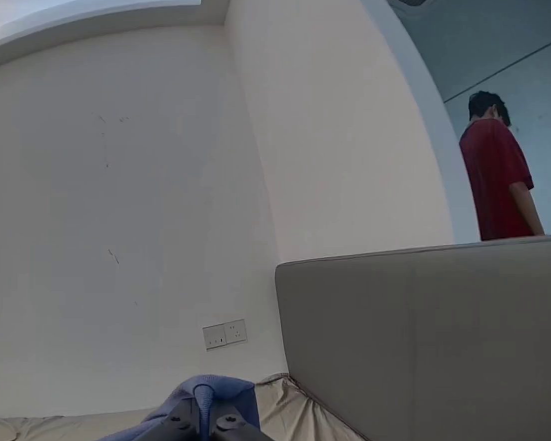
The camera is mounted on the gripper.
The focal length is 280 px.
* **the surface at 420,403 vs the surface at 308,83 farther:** surface at 308,83
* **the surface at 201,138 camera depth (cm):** 120
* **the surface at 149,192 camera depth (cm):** 108
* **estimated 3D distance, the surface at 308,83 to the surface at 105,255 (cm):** 96
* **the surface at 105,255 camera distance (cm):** 96
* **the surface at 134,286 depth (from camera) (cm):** 98
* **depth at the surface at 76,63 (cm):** 107
